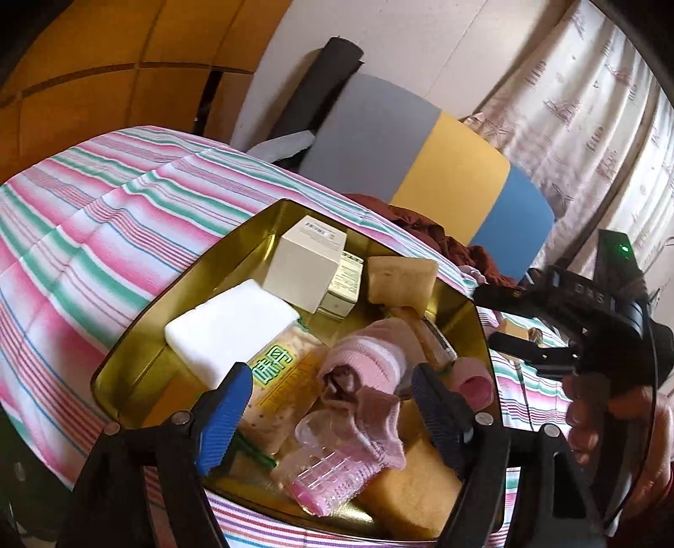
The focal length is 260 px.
Checking: how far is the surface at (421,485) from my camera right now (inches)? Answer: ~4 inches
What's the as-the-crow-flies distance from the surface at (421,485) to the surface at (237,262) (inches)? Answer: ~9 inches
Looking from the camera, how much further away is the surface at (237,262) than the surface at (361,425) (inches)? Answer: ~5 inches
In terms of distance to the camera, which is greater: the surface at (334,504) or the surface at (276,365)? Answer: the surface at (276,365)
Depth to the surface at (145,353), please. Use inches. Answer: ~5 inches
Calculate the distance from the surface at (334,504) to the surface at (361,425). Use inches. Answer: ~2 inches
What's the distance from my viewpoint to the surface at (535,315) (inches)? Answer: ~5 inches
Roughly how far is the surface at (145,353) from the surface at (276,365) in the actual scene (inches)? Answer: ~3 inches
